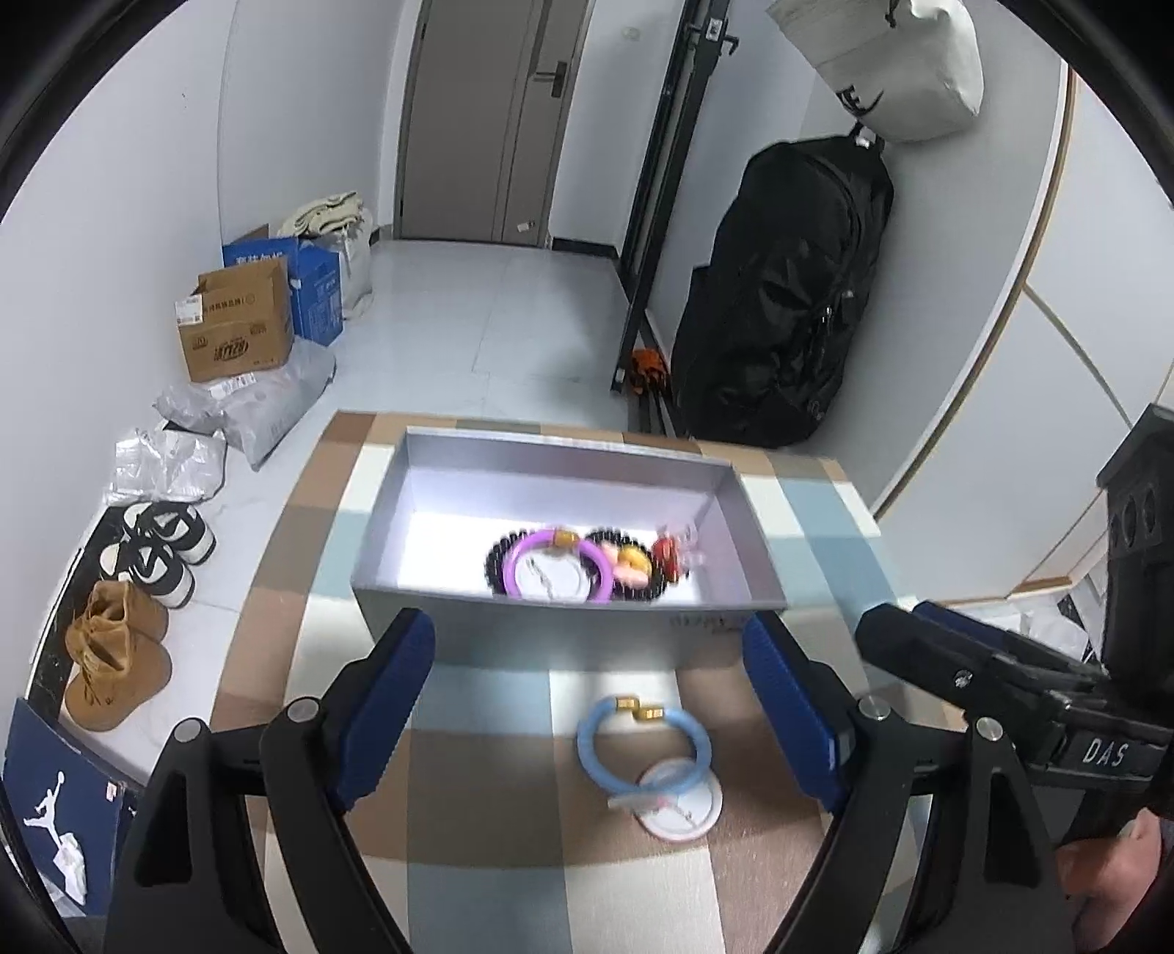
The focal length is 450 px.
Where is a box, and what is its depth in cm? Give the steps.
Pixel: (454, 492)
Endpoints: (562, 668), (580, 441)
Size in the image = sqrt((580 - 562)^2 + (668 - 441)^2) = 228 px
True size ≈ 11.3 cm
Depth = focal length * true size / size in the image = 450 * 11.3 / 228 = 22.3 cm
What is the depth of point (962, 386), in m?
0.328
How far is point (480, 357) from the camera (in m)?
1.220
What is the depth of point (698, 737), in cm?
18.0
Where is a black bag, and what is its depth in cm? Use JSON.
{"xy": [776, 306], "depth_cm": 43.3}
